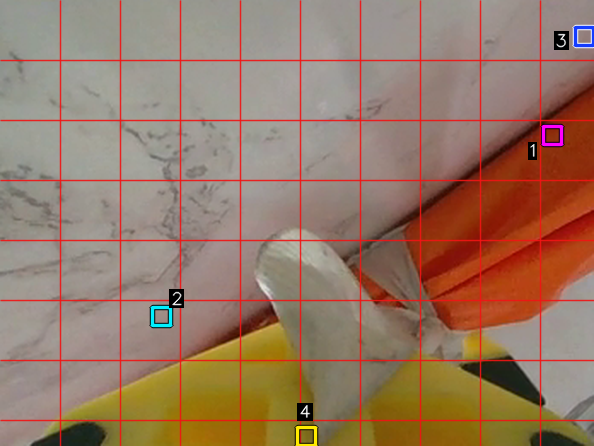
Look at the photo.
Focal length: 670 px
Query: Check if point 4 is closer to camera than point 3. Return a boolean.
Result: true
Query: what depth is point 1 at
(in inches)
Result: 10.5 inches
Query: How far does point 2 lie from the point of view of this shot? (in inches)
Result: 8.0 inches
